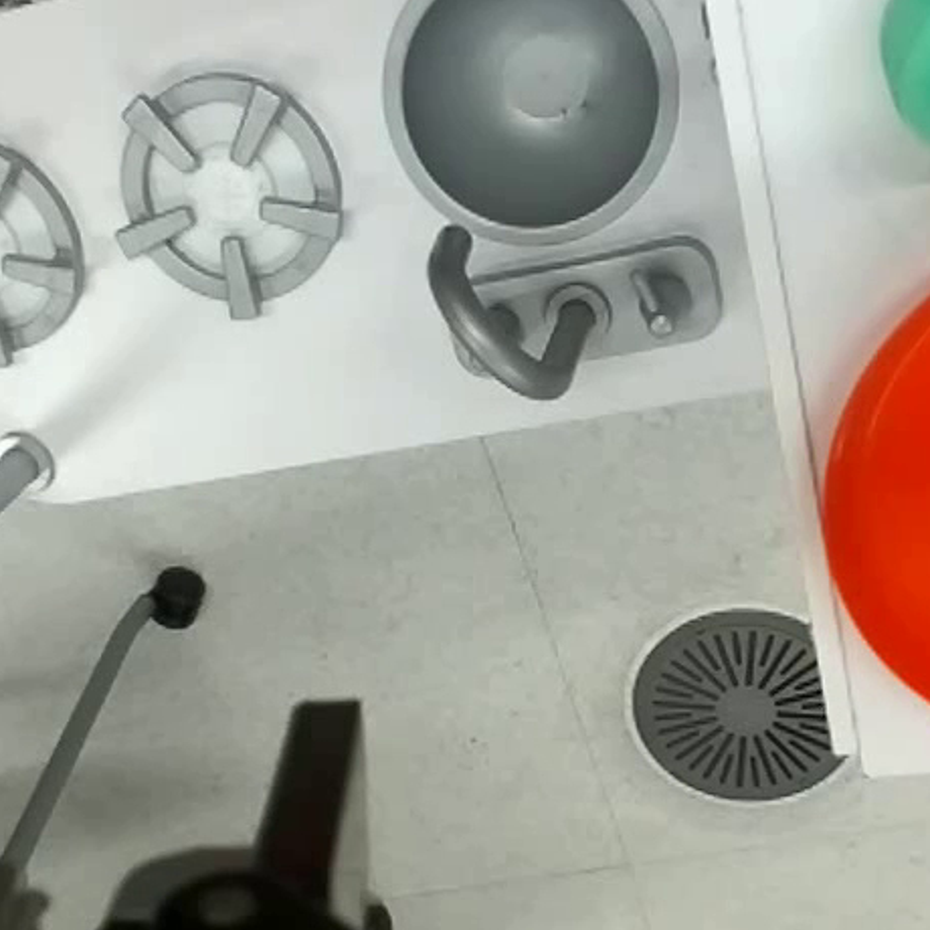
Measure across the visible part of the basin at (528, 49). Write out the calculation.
Physical span ≈ 16.0 cm
Opposite edges: (387, 89), (676, 89)
Span in the image = 676 − 387 = 289 px
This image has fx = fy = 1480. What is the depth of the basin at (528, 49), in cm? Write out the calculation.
Depth = focal length × physical span / span in the image = 1480 × 16.0 / 289 = 81.9 cm
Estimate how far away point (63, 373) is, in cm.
95.0
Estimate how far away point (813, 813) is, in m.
1.58
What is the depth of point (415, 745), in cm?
162.5
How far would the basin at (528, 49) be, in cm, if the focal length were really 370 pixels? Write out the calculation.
Depth = focal length × physical span / span in the image = 370 × 16.0 / 289 = 20.5 cm
